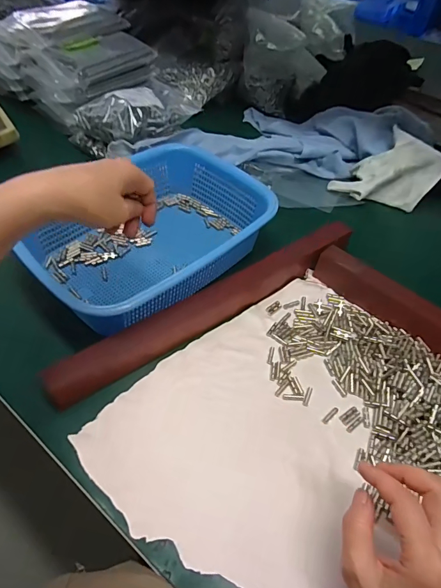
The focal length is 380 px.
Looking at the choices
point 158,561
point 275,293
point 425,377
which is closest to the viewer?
point 158,561

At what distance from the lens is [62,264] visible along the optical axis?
1.521 ft

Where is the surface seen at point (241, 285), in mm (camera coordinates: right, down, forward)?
(23, -7, 449)

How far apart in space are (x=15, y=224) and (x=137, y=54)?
0.56 metres

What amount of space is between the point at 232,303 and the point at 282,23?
1.921 ft

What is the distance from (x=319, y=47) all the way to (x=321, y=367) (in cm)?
65.9

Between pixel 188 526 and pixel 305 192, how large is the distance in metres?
0.49

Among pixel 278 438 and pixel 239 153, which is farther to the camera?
pixel 239 153

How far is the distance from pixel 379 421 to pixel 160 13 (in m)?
0.87

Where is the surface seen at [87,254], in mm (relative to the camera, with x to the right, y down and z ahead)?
(-171, -47, 480)

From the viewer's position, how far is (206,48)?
843mm

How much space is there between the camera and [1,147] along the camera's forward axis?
61.7 centimetres

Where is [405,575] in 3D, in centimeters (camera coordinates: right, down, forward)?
(10.9, 16.7, 21.0)

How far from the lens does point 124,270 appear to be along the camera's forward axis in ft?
1.54

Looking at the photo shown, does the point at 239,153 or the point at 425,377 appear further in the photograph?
the point at 239,153

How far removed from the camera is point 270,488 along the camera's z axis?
1.025ft

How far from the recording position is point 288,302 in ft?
1.50

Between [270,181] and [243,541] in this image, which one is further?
[270,181]

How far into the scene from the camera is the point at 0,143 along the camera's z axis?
611 mm

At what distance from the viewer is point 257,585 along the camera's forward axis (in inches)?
10.41

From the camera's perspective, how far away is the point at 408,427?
1.142 ft

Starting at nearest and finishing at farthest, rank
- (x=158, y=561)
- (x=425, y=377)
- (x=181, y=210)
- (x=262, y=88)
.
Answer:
1. (x=158, y=561)
2. (x=425, y=377)
3. (x=181, y=210)
4. (x=262, y=88)

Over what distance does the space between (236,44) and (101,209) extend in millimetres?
630
